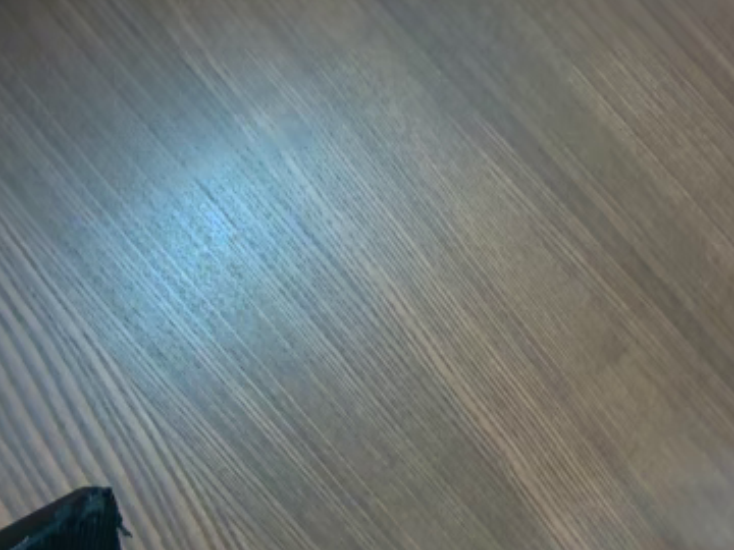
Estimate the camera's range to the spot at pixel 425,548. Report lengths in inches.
12.7 inches
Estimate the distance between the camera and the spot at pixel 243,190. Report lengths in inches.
14.1 inches
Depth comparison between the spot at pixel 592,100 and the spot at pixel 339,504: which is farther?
the spot at pixel 592,100
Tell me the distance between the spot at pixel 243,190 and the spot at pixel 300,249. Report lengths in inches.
1.7 inches
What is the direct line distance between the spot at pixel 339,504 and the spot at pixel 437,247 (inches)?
5.6 inches
